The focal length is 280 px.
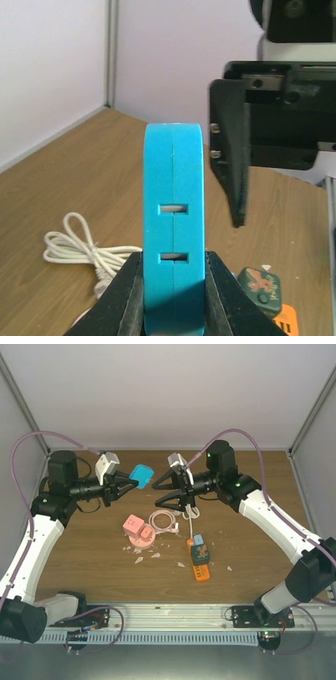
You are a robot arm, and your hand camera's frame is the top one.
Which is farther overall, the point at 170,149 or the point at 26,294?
the point at 26,294

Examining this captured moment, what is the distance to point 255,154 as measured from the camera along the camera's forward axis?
0.191 meters

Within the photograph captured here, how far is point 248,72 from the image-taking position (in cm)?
16.9

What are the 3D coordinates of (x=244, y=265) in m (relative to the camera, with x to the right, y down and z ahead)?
(0.145, 0.184, 0.511)

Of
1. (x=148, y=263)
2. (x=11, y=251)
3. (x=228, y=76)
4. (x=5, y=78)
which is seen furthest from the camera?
(x=5, y=78)

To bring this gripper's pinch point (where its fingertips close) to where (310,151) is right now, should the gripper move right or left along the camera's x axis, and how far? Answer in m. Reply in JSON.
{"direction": "right", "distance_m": 0.091}

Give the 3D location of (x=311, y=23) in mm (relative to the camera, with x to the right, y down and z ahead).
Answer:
(75, -75, 141)

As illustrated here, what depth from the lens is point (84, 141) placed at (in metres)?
0.738

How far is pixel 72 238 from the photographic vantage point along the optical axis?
45.6cm

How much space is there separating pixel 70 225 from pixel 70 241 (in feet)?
0.247

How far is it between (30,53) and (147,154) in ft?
2.084

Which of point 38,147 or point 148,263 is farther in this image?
point 38,147

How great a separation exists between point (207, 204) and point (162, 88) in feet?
1.337

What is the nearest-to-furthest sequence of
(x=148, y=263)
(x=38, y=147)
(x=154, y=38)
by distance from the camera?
(x=148, y=263)
(x=38, y=147)
(x=154, y=38)

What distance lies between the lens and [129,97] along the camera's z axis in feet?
2.998

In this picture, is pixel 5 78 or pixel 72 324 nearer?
pixel 72 324

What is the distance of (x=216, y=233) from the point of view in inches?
22.12

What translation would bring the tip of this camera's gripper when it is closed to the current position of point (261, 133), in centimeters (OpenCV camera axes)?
(6.1, -5.9, 9.1)

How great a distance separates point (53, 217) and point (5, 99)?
0.884 ft

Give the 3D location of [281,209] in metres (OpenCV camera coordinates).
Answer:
(0.273, 0.100, 0.651)

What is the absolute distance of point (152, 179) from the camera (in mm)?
74

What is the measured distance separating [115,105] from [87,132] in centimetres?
21.6

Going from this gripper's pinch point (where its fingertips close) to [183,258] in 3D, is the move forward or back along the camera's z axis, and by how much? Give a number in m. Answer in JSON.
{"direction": "back", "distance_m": 0.022}

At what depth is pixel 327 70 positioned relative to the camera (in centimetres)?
14.8

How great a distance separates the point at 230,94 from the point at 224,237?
45.3 centimetres

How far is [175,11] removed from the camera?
2.342 ft

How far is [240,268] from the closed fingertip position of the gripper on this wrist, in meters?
0.457
